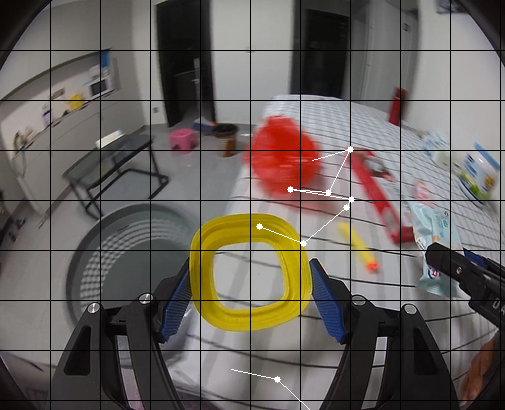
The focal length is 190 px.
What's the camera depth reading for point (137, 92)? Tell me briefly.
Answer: Maybe 2092 millimetres.
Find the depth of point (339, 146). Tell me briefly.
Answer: 400 millimetres.
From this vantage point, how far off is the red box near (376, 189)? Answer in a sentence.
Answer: The camera is 247 millimetres from the red box near (376, 189).
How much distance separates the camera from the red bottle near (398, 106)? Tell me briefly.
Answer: Depth: 583 millimetres.
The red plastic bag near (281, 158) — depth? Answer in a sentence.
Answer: It's about 233 millimetres away.
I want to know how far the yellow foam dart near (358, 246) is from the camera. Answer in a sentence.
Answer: It's roughly 197 millimetres from the lens.
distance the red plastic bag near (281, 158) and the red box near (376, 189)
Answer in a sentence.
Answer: I'd say 153 millimetres.
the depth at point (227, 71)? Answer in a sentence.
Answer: It's 1819 millimetres away.
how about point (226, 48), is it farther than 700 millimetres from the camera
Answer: Yes.
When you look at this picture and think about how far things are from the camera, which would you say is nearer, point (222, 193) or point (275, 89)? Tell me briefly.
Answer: Should be point (222, 193).
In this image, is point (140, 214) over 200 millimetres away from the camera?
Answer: Yes.
